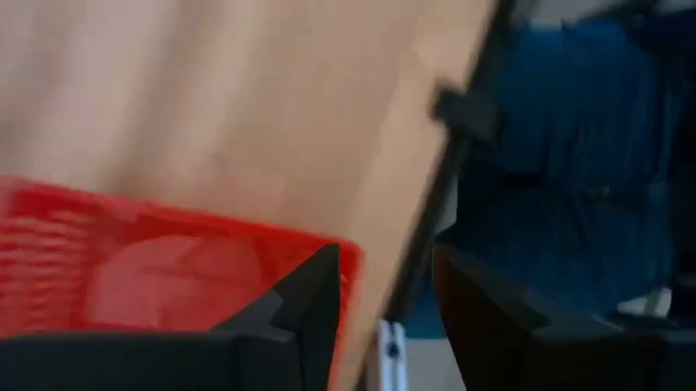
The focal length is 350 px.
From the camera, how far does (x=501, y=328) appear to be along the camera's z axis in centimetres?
6.4

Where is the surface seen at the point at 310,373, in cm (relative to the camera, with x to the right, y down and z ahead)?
(-0.8, 3.5, 7.0)

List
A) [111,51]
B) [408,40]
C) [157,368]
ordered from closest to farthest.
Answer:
[157,368] < [111,51] < [408,40]

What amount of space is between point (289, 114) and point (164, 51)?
7.6cm

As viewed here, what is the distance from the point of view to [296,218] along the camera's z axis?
228mm

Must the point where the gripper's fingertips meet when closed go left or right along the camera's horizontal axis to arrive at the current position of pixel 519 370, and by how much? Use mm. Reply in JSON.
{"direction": "right", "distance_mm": 18}

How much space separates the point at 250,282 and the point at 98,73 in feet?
0.477

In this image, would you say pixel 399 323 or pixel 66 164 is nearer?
pixel 66 164

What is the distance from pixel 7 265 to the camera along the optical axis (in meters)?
0.184

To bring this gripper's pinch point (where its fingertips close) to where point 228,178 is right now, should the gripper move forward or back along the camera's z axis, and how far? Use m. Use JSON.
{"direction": "forward", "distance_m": 0.103}

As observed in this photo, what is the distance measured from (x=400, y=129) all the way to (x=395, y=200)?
0.049 meters

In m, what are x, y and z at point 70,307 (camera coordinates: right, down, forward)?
(-0.157, 0.061, 0.195)

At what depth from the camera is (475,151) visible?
0.856 ft

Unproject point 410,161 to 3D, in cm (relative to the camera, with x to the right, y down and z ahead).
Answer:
(4.2, -2.6, 24.7)

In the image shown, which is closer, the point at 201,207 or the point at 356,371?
the point at 201,207

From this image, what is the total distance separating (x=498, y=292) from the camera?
73 millimetres

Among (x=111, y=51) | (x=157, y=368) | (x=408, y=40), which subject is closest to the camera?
(x=157, y=368)

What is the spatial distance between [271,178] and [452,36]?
160 mm

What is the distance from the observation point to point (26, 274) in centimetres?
18.7

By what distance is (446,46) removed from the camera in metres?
0.245

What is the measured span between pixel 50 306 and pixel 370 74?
231 mm

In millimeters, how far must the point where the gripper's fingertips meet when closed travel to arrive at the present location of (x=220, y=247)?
140

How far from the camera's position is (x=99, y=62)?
186 millimetres

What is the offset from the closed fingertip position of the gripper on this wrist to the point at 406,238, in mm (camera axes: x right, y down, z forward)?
(30, 10, 144)

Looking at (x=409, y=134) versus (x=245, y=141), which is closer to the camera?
(x=245, y=141)

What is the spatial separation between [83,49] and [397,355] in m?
0.270

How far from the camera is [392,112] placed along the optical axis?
0.782 ft
